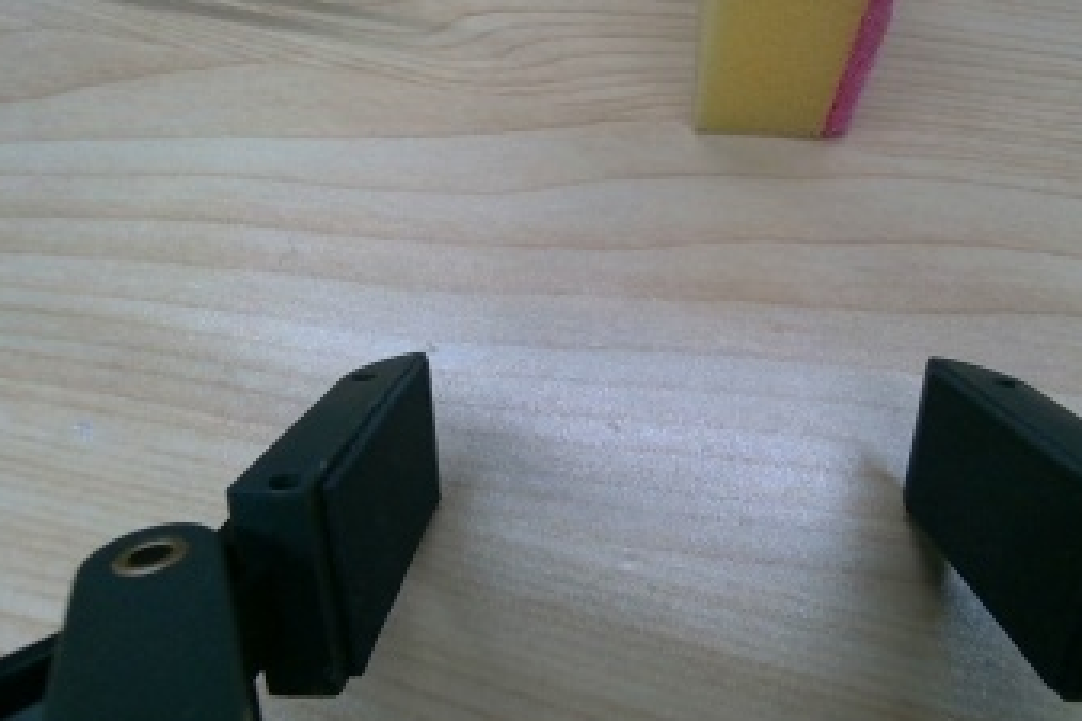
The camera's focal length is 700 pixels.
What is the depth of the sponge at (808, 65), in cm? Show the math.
Physical size ≈ 3.0 cm
Edge pixels: (699, 65), (869, 65)
Apparent size = 869 − 699 = 170 px
Depth = focal length × physical size ÷ apparent size = 700 × 3.0 ÷ 170 = 12.4 cm
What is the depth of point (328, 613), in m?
0.064
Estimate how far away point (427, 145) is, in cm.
13.8
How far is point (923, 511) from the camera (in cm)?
10.0
